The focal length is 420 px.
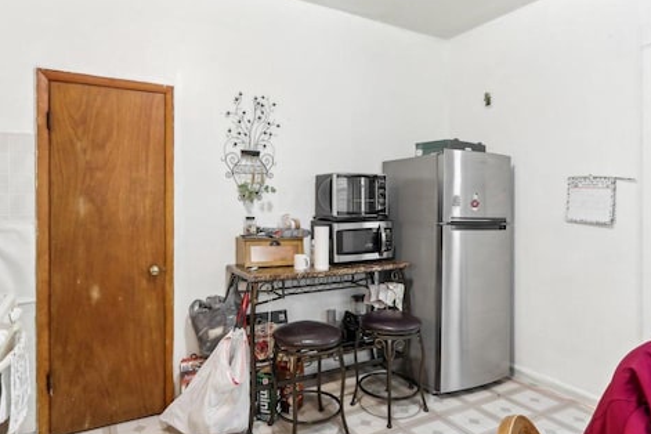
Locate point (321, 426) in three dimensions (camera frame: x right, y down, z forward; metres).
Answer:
(-0.02, 1.24, 2.61)

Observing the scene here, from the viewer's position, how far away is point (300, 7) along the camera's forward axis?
123 inches

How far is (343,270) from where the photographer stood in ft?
9.16

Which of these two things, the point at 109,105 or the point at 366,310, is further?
the point at 366,310

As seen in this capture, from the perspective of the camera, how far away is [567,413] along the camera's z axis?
2742 millimetres

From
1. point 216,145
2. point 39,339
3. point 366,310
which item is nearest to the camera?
point 39,339

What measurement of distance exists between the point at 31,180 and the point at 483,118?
324 cm

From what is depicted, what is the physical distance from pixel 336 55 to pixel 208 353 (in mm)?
2339

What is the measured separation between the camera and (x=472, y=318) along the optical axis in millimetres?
2983

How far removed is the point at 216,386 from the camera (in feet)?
7.82

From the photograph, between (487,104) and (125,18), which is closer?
(125,18)

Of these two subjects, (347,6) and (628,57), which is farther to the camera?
(347,6)

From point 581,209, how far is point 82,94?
322cm

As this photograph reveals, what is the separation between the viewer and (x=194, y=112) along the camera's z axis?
2753 millimetres

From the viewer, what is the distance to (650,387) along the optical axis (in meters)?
1.20

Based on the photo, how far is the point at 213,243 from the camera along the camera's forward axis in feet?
9.35

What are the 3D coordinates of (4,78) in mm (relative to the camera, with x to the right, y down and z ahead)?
(-1734, -755, 2266)

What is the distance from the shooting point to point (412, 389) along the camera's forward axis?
312cm

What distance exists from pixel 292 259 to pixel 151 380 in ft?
3.72

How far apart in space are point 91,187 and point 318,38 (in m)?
1.92

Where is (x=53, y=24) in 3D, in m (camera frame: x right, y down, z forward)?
(-1.54, -1.10, 2.35)

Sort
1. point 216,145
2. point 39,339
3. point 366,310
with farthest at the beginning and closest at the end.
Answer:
1. point 366,310
2. point 216,145
3. point 39,339

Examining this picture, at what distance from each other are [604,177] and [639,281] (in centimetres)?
66
